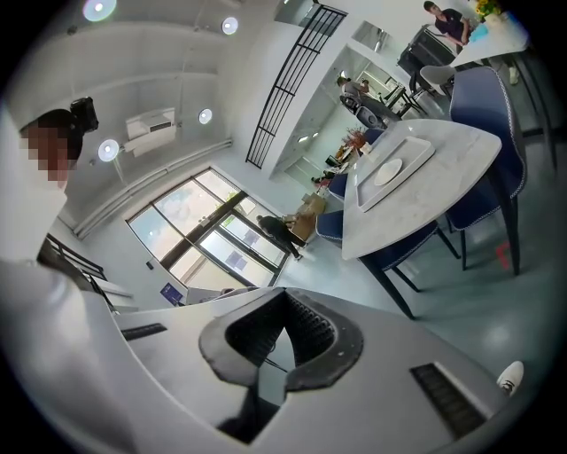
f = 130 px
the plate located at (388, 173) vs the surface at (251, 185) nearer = The plate located at (388, 173)
